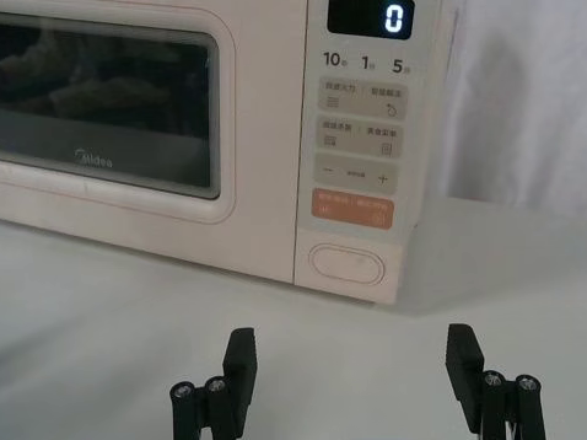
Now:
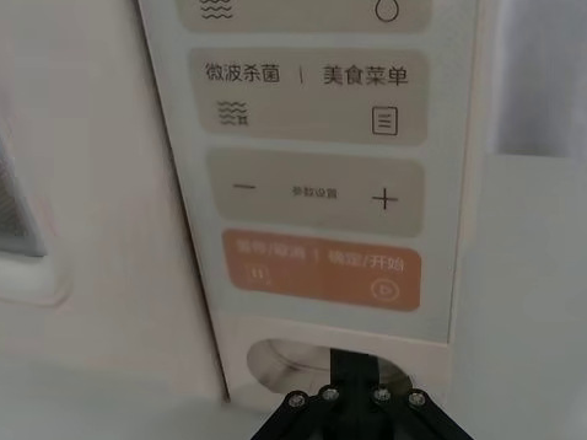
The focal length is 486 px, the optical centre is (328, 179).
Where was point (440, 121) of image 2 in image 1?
[405, 150]
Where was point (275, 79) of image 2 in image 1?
[349, 130]
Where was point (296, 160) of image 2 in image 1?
[351, 160]
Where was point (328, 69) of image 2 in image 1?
[369, 128]
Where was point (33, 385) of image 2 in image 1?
[179, 276]
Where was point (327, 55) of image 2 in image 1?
[369, 124]
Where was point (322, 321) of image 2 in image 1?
[349, 234]
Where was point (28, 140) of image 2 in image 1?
[233, 142]
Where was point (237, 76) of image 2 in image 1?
[335, 127]
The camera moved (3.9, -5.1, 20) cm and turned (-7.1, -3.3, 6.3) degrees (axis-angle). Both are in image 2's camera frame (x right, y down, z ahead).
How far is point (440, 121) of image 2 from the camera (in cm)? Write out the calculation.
Same point in image 1: (405, 150)
Lens distortion: small
With the camera's turn undone = (405, 150) rotated by (7.1, 3.3, -6.3) degrees = (428, 78)
Parallax in y = 78 - 121 = -43 px
Pixels from centre = 78 - 179 = -101 px
Depth = (focal length * move down - pixels from centre * move ahead) / parallax = (486 * (-5.1) - (-101) * 20) / (-43) = (-2478.6 - (-2020)) / (-43) = -458.6 / (-43) = 10.7 cm
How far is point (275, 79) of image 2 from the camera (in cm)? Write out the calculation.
Same point in image 1: (349, 130)
Lens distortion: small
With the camera's turn undone = (349, 130) rotated by (7.1, 3.3, -6.3) degrees = (369, 64)
Parallax in x = 369 - 275 = 94 px
Pixels from centre = 369 - 328 = 41 px
Depth = (focal length * move right - pixels from centre * move ahead) / parallax = (486 * 3.9 - 41 * 20) / 94 = (1895.4 - 820) / 94 = 1075.4 / 94 = 11.4 cm
